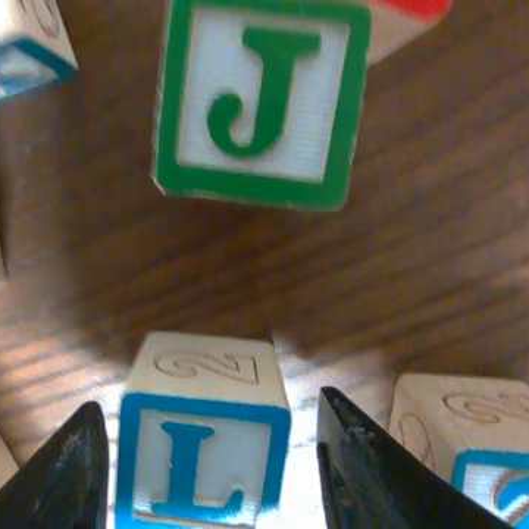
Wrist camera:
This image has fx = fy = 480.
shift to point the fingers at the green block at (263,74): right: 0.01 m and up: 0.07 m
